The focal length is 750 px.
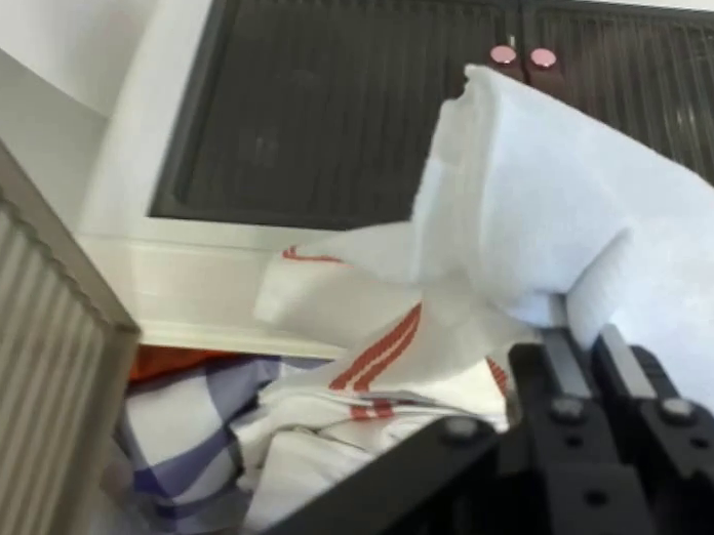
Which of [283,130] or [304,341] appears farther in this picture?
[283,130]

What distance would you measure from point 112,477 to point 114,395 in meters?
0.109

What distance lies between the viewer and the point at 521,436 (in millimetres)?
125

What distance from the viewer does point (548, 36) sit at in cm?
47.2

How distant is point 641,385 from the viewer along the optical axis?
133mm

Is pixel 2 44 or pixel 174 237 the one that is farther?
pixel 2 44

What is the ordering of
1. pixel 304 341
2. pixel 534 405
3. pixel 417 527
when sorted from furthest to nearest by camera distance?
pixel 304 341
pixel 534 405
pixel 417 527

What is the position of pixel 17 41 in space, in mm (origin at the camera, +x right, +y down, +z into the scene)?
(-266, -179, 636)

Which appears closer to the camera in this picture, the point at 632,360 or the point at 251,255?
the point at 632,360

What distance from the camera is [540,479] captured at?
105 mm

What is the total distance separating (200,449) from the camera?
416 millimetres

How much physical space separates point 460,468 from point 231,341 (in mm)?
265

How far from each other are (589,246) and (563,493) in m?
0.061

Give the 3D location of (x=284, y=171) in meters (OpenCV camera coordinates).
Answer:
(-0.039, -0.052, 0.420)

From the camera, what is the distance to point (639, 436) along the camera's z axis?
4.77 inches

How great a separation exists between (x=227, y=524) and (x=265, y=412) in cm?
9.4

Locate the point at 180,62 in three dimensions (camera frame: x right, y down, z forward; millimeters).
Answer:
(-105, -124, 473)

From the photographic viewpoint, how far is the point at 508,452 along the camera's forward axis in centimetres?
12.2

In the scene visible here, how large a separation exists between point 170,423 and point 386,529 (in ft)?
1.096

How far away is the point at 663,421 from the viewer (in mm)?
120

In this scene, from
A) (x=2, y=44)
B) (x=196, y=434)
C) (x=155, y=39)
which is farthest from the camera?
(x=2, y=44)

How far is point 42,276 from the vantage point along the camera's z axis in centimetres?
30.1

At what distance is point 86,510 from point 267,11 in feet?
1.050
